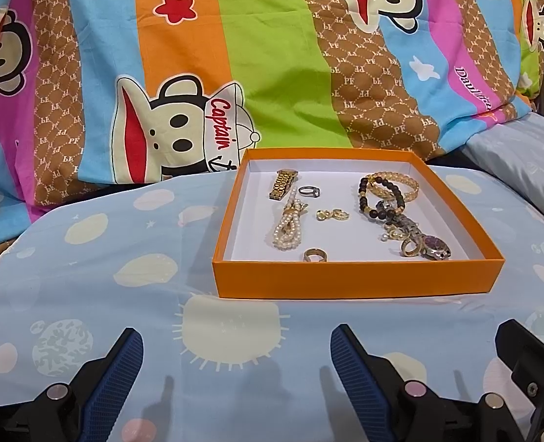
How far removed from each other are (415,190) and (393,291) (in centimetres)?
16.1

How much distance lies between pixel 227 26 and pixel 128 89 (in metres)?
0.18

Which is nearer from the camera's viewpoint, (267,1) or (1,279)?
(1,279)

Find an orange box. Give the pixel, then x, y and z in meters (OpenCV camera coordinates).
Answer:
[357,279], at (0.052, 0.034, 0.175)

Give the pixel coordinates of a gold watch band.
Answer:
(282, 185)

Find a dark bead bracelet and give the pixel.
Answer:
(379, 197)

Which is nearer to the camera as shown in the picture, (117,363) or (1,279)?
(117,363)

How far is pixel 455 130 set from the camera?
1.316 feet

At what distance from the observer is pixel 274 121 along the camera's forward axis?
430mm

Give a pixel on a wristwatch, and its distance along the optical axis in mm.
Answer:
(433, 246), 220 mm

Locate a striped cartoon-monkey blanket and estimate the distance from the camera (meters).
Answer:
(186,53), 0.387 meters

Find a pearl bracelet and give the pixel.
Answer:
(287, 229)

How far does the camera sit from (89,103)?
0.38 meters

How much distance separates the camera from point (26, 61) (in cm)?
36.8

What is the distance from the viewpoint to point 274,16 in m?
0.41

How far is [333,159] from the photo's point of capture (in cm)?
34.6

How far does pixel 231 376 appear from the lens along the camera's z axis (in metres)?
0.14

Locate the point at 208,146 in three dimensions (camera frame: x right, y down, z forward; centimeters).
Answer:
(-8.4, -10.3, 39.8)

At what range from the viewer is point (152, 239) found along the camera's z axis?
251 millimetres

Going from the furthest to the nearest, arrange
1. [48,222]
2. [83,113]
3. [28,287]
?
1. [83,113]
2. [48,222]
3. [28,287]

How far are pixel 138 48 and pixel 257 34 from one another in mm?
181

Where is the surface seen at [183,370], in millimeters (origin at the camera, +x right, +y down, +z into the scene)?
(-48, 82, 147)

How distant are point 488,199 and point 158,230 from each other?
0.37 m
